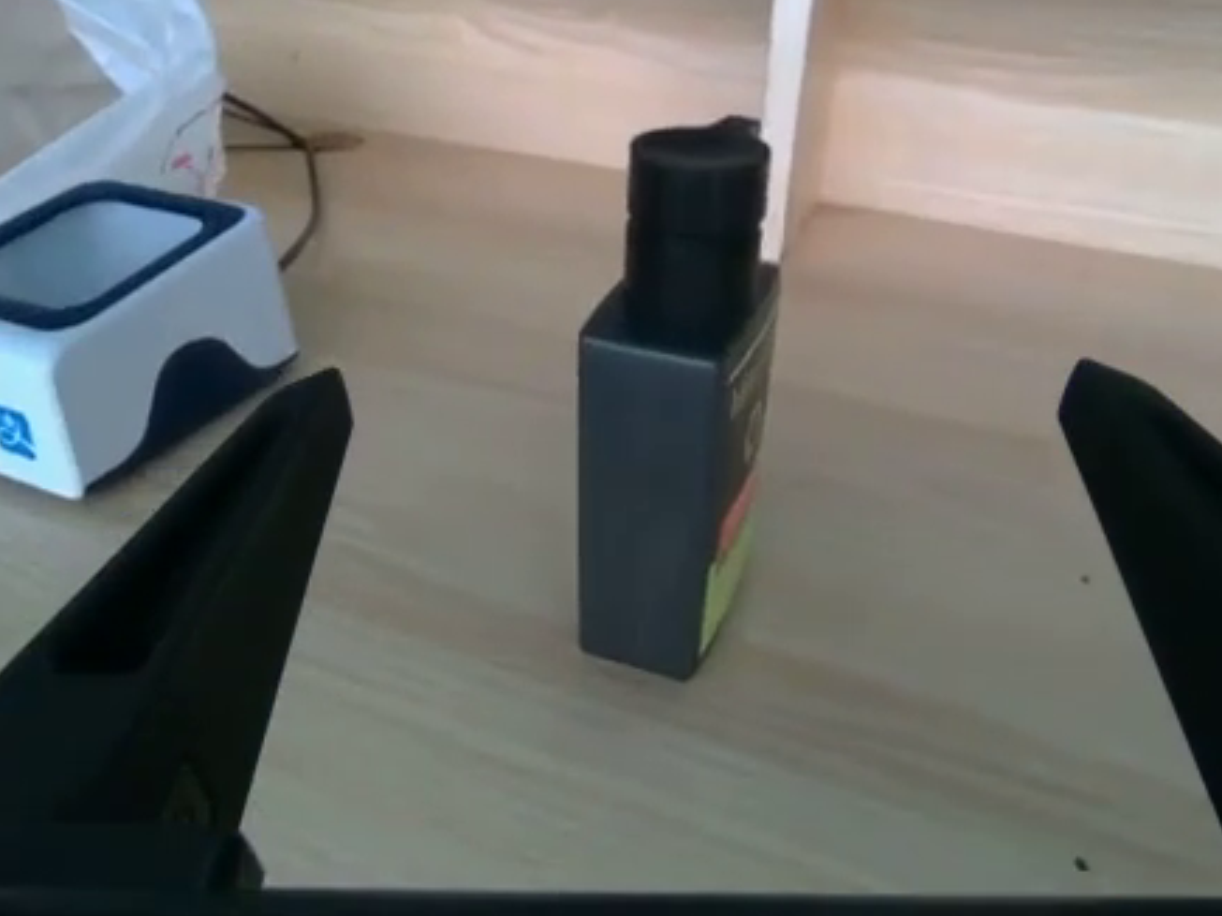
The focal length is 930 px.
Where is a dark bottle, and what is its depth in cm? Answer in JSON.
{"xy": [678, 335], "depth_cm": 20.5}
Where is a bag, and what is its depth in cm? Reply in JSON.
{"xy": [46, 29], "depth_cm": 57.1}
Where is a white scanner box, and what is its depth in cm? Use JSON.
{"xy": [66, 344], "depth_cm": 29.2}
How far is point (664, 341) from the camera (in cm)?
20.4
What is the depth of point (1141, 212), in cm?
50.5
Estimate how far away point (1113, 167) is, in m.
0.500
